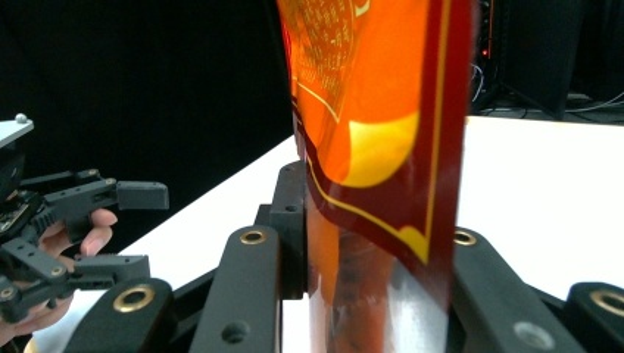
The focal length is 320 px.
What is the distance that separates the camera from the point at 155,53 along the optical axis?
94.0 cm

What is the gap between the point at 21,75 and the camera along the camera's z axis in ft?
2.492

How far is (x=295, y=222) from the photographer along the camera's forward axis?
86mm

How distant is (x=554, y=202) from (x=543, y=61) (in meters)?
1.486

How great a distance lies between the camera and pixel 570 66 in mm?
1287

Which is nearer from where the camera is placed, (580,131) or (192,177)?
(580,131)

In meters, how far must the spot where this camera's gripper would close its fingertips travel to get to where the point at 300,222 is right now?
0.029

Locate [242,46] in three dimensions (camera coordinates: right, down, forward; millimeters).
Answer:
(-244, -458, 1124)

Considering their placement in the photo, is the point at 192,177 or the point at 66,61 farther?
the point at 192,177

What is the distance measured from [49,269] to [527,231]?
339 mm

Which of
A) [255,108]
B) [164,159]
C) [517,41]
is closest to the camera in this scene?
[164,159]

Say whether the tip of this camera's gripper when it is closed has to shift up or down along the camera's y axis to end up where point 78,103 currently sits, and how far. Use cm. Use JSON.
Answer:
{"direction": "up", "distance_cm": 19.9}

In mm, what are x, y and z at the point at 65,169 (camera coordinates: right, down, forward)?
(-661, -17, 853)

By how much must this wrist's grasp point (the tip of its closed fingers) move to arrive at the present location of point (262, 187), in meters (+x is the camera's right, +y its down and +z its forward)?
(-0.075, 0.009, 0.323)

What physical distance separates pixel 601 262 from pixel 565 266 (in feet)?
0.073

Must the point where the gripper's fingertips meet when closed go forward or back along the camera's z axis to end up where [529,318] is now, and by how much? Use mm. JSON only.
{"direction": "back", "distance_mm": 59}

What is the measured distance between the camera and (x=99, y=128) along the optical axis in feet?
2.901

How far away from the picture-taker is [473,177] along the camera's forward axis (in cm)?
34.0

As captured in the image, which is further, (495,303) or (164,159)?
(164,159)

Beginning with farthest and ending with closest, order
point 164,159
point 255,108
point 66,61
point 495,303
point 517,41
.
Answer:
point 517,41 > point 255,108 > point 164,159 > point 66,61 > point 495,303

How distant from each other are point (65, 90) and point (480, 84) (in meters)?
1.819

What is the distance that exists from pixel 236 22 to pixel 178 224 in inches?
35.94

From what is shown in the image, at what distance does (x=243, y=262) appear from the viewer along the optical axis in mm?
69

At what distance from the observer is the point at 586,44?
151.1 centimetres

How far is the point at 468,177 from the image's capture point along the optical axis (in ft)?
1.124

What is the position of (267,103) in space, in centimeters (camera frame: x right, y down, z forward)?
(-17.2, -28.2, 124.2)

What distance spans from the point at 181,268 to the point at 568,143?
0.438 m
